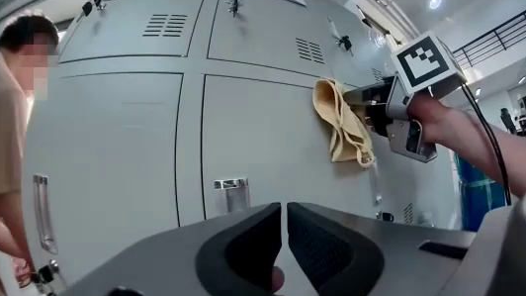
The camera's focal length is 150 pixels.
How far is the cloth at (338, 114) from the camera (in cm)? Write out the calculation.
Physical size: about 15.7 cm
Endpoints: (326, 78), (354, 161)
Apparent size = sqrt((354 - 326)^2 + (161 - 78)^2) = 88 px
Distance from the camera = focal length * physical size / apparent size = 150 * 15.7 / 88 = 26.8 cm
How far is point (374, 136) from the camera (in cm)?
32.1
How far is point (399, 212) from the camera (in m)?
0.306
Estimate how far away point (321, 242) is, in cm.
6.7
